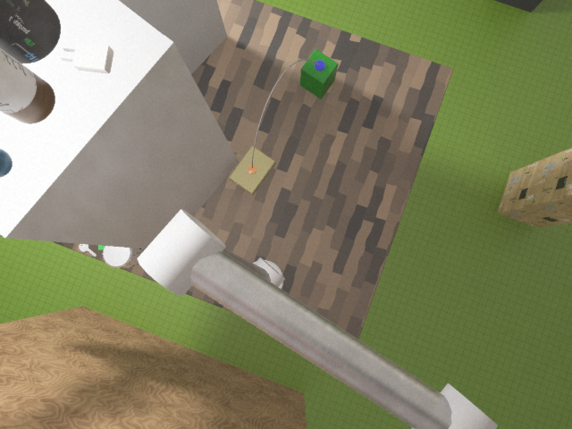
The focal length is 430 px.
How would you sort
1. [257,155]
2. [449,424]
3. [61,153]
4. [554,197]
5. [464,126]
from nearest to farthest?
[61,153], [449,424], [257,155], [554,197], [464,126]

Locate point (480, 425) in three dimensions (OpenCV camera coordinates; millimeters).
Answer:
(263, 286, 579)

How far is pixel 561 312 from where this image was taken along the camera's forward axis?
186.3cm

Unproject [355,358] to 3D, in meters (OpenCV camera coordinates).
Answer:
(0.093, 0.195, 0.576)

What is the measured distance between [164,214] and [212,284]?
1.448ft

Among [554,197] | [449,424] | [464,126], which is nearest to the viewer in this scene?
[449,424]

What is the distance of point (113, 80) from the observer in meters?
0.53

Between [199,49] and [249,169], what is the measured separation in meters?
0.35

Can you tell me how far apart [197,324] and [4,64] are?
62.26 inches

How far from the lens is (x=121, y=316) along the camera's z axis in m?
1.89

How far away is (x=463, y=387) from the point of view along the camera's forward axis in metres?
1.84

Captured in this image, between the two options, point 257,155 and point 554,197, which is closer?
point 257,155

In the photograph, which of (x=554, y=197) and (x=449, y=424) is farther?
(x=554, y=197)

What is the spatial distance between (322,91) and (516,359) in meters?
1.49

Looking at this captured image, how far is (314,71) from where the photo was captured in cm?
109.9

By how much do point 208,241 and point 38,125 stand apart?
0.25 m

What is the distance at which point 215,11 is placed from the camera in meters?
1.09

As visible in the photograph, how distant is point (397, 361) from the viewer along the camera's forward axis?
1852 millimetres

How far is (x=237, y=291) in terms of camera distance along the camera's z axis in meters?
0.56

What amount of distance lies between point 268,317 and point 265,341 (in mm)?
1370

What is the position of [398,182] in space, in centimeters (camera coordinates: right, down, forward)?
(30.8, -8.7, 117.5)

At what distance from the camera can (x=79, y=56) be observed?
52.1 cm
